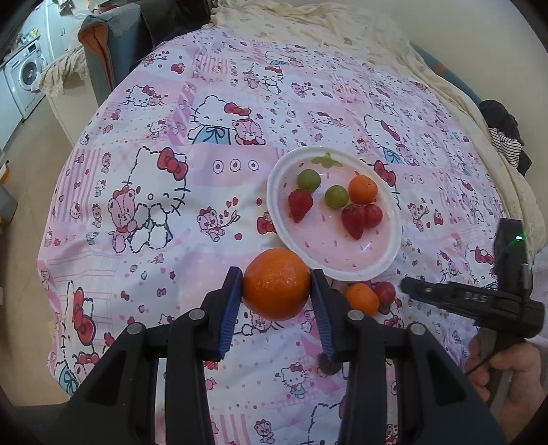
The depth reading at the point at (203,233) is 8.7 inches.
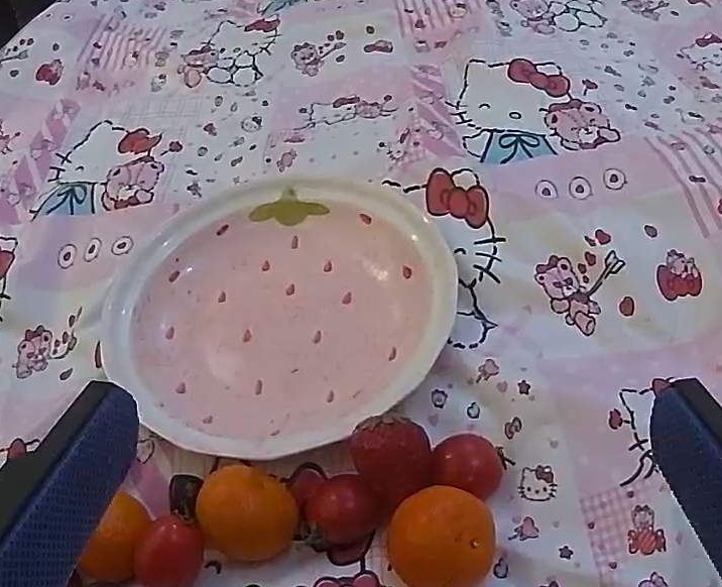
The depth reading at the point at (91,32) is 22.3 inches.
